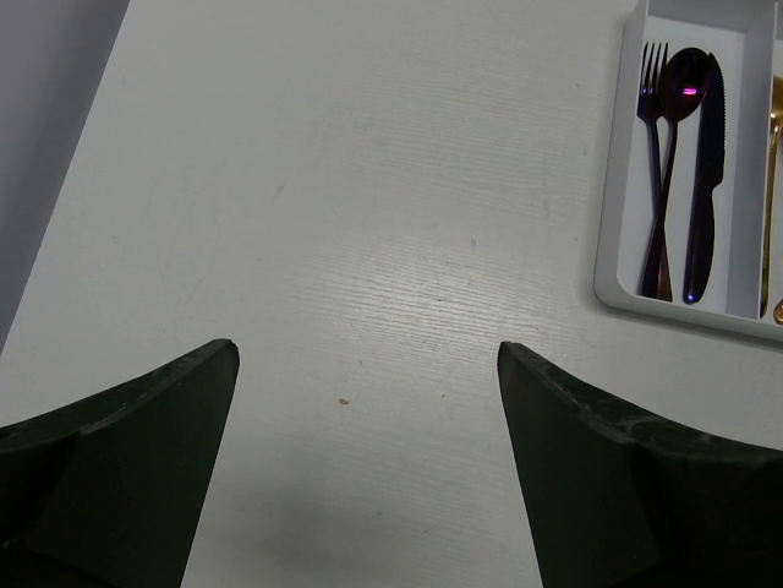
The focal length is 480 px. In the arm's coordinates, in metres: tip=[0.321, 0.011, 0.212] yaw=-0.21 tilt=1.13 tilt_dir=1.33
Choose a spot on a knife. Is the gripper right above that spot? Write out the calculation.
Knife: at (711, 159)
Where the gripper would land: (361, 389)
Offset right in the image ~ 0.275 m
Offset up in the image ~ 0.178 m
Image right, in the arm's axes = (cos(yaw), sin(yaw)) = (cos(-0.21), sin(-0.21)) = (0.978, -0.208)
Image up, in the arm's axes = (-sin(yaw), cos(yaw)) = (0.208, 0.978)
Move = offset right * image right + offset up * image up = 0.275 * (0.978, -0.208) + 0.178 * (0.208, 0.978) = (0.306, 0.117) m
Goal = tip + move = (0.321, 0.011) + (0.306, 0.117) = (0.627, 0.128) m
Length of the move = sqrt(0.306**2 + 0.117**2) = 0.328 m
Lined up (within 0.02 m)? 0.328 >= 0.02, so no
